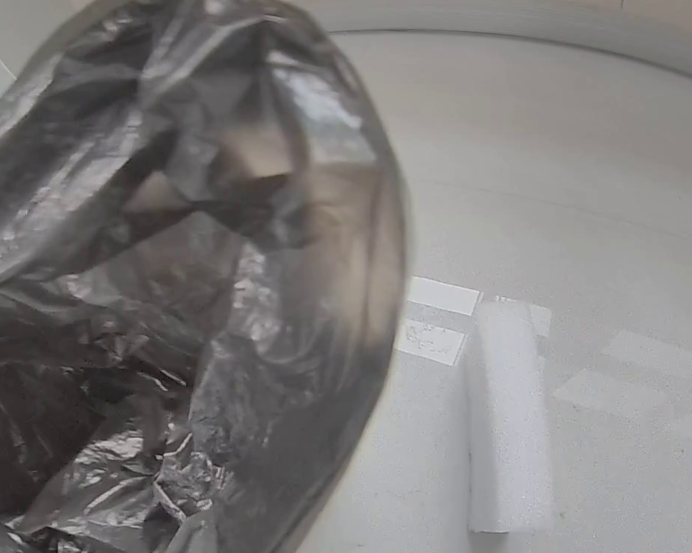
The picture puts the spot at (496, 478) at a depth of two hundred forty-six millimetres.
From where the picture was taken, the spot at (504, 13) is about six hundred eighty-seven millimetres away.
In the comparison between the spot at (421, 2) and the spot at (559, 402), the closer to the camera is the spot at (559, 402).
Out of the spot at (497, 339) and the spot at (389, 16), the one further from the camera is the spot at (389, 16).
The spot at (524, 458) has a depth from the camera of two hundred forty-six millimetres.
The distance separating the spot at (496, 478) and the spot at (524, 458) is roughly twenty-three millimetres.
